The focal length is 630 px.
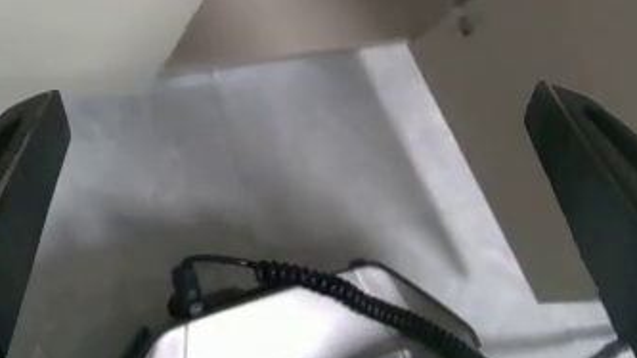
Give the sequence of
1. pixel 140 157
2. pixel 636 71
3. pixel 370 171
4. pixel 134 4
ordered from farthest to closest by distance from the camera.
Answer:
pixel 370 171, pixel 140 157, pixel 636 71, pixel 134 4

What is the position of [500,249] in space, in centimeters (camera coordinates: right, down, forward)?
(28.2, 10.8, 102.5)

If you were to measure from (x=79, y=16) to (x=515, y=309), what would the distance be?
84.9 cm

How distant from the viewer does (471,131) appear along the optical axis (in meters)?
0.838

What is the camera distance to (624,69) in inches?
24.95

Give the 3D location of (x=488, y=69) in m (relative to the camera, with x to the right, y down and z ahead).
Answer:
(0.204, -0.134, 0.774)

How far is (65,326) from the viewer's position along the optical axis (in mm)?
706

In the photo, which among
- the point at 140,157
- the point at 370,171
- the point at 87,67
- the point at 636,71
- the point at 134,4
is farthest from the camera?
the point at 370,171

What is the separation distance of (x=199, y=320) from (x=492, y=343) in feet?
1.914

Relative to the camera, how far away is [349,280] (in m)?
0.625

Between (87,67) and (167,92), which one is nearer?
(87,67)

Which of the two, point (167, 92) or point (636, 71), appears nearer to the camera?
point (636, 71)

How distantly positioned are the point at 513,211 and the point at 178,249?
1.407 ft

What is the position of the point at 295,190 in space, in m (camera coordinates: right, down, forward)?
(-0.034, 0.014, 0.871)

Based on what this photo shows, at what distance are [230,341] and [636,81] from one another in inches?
18.08

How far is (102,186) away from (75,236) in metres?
0.068

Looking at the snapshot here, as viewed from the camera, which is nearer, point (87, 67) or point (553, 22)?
point (87, 67)

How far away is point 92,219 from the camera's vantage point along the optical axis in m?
0.734

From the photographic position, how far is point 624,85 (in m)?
0.640

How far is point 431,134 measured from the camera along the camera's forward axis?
996mm

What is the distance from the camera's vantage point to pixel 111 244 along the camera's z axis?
74.1cm

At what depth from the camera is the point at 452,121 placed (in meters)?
0.856

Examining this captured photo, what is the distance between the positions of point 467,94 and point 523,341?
1.417 ft
